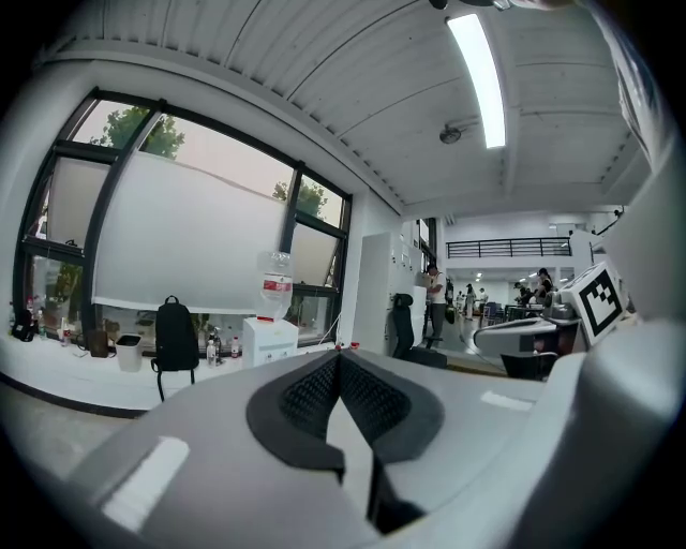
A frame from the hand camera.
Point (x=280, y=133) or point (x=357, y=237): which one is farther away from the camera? Point (x=357, y=237).
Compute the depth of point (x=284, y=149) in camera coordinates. 1.53 m.
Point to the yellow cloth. Not in this picture.
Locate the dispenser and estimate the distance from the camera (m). (x=270, y=339), 0.89 m
